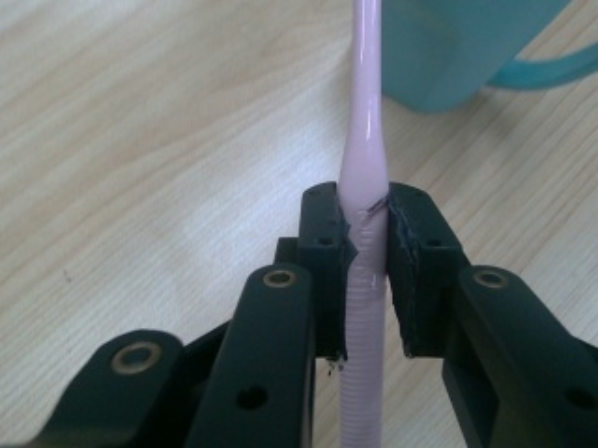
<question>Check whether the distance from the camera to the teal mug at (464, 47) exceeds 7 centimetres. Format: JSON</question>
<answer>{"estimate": true}</answer>
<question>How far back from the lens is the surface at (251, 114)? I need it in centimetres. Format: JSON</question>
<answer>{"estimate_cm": 22}</answer>
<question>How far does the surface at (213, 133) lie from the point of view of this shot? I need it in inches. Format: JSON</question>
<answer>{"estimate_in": 8}</answer>
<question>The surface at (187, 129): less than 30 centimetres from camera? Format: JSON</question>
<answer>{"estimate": true}</answer>
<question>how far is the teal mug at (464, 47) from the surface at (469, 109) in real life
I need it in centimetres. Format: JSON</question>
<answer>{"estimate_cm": 7}</answer>
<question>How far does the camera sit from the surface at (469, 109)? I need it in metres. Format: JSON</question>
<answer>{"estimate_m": 0.21}</answer>
